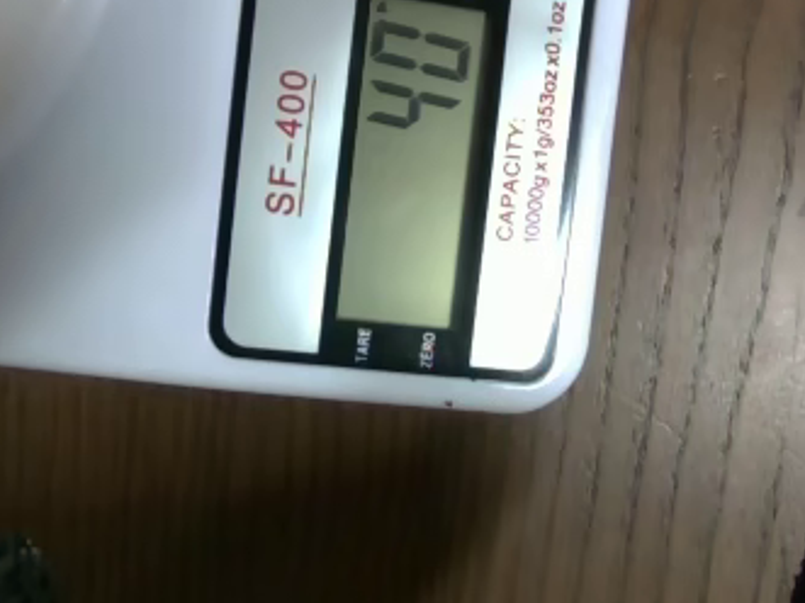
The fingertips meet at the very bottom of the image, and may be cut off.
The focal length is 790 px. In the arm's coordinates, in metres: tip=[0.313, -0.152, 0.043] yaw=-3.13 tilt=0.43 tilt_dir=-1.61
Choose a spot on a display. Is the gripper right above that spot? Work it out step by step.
Display: at (417, 113)
Going straight down, the gripper lands at: (420, 478)
Error right in the image ≈ -0.001 m
Error up in the image ≈ 0.064 m
Image right, in the arm's axes = (cos(yaw), sin(yaw)) = (cos(-3.13), sin(-3.13)) = (-1.000, -0.012)
Image up, in the arm's axes = (-sin(yaw), cos(yaw)) = (0.012, -1.000)
Move = error right × image right + error up × image up = -0.001 × (-1.000, -0.012) + 0.064 × (0.012, -1.000) = (0.002, -0.064) m
New position = tip + move = (0.313, -0.152) + (0.002, -0.064) = (0.315, -0.216) m
Distance to move = √(0.002² + (-0.064)²) = 0.064 m
Lined up (within 0.02 m)? 0.064 ≥ 0.02, so no
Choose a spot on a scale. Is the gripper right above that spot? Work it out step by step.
Scale: at (244, 183)
Going straight down, the gripper lands at: (420, 478)
Error right in the image ≈ -0.027 m
Error up in the image ≈ 0.051 m
Image right, in the arm's axes = (cos(yaw), sin(yaw)) = (cos(-3.13), sin(-3.13)) = (-1.000, -0.012)
Image up, in the arm's axes = (-sin(yaw), cos(yaw)) = (0.012, -1.000)
Move = error right × image right + error up × image up = -0.027 × (-1.000, -0.012) + 0.051 × (0.012, -1.000) = (0.028, -0.051) m
New position = tip + move = (0.313, -0.152) + (0.028, -0.051) = (0.341, -0.203) m
Distance to move = √(0.028² + (-0.051)²) = 0.058 m
Lined up (within 0.02 m)? 0.058 ≥ 0.02, so no
